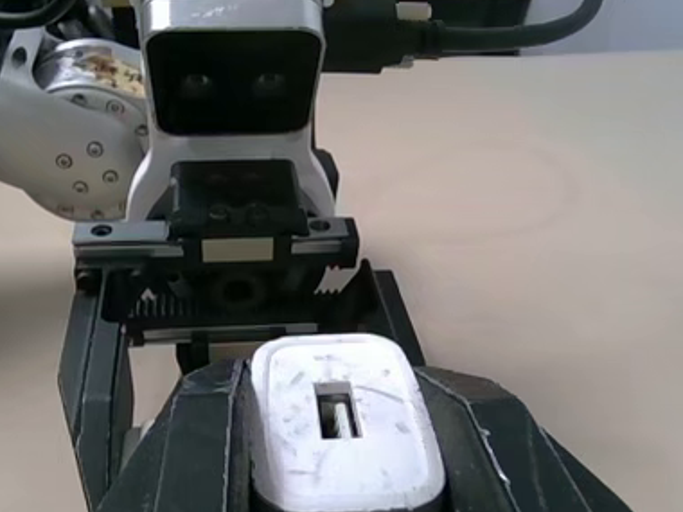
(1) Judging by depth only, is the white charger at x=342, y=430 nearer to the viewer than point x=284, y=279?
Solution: yes
